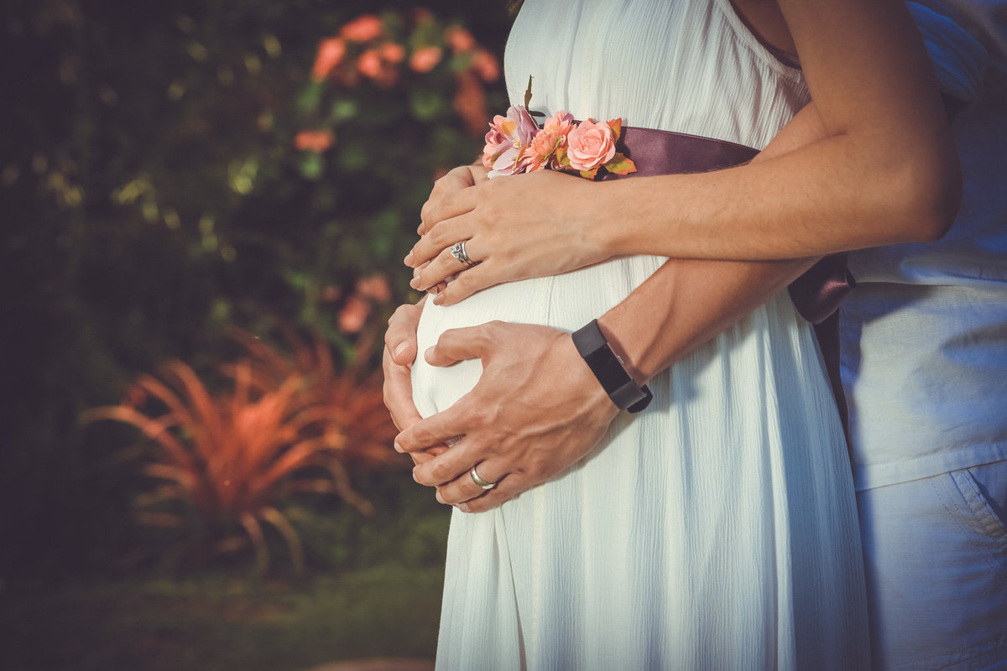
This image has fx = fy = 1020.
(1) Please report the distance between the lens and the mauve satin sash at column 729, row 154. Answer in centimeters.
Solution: 74.3 centimeters.
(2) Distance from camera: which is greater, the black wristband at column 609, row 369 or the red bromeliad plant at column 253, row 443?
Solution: The red bromeliad plant.
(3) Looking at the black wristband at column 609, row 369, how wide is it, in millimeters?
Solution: 20 millimeters.
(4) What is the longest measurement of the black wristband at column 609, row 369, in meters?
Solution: 0.070 meters.
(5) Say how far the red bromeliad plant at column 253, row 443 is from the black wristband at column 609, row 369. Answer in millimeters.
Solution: 1463 millimeters.
